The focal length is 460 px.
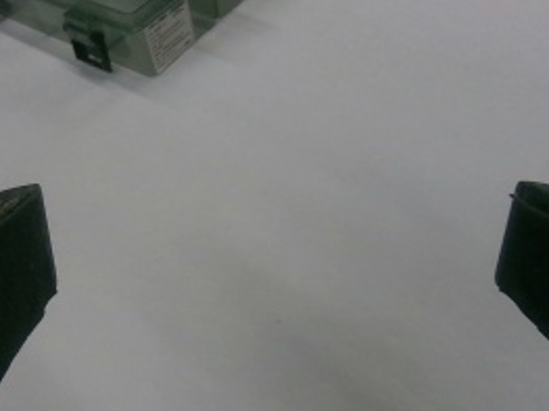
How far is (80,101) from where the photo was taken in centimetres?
24.5

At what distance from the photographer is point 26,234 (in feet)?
0.240

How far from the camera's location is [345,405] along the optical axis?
0.489 feet

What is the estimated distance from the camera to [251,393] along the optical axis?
0.500 feet

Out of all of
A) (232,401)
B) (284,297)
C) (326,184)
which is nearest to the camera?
(232,401)

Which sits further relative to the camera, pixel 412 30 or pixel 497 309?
pixel 412 30

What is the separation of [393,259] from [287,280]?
42 mm

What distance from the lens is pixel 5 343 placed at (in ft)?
0.219

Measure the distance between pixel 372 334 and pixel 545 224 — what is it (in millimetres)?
95

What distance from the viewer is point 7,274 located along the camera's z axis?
0.068m

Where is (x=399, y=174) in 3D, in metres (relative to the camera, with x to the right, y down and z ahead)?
(0.054, -0.014, 0.201)

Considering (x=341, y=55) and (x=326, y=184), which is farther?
(x=341, y=55)

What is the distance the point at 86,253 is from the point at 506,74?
219 millimetres

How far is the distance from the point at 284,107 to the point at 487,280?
12.2 cm

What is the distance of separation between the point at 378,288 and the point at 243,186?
0.073 metres

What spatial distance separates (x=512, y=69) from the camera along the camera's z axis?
0.236 m

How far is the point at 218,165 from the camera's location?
0.691ft

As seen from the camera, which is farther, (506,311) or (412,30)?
(412,30)

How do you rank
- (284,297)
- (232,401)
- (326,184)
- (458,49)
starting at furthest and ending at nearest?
(458,49), (326,184), (284,297), (232,401)

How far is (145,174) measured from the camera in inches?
8.29

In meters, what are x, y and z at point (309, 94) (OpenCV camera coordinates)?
(0.018, -0.057, 0.235)

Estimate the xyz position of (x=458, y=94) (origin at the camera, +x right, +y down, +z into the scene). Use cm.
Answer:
(8.9, -5.4, 22.8)

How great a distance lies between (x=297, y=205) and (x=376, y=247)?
0.037 m
